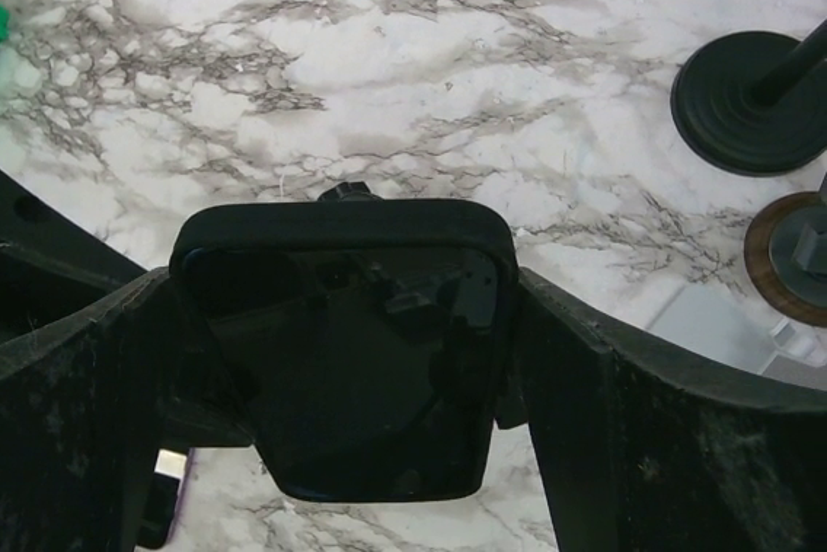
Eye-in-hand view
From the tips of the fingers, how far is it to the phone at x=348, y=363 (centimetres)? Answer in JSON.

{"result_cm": 2.1}

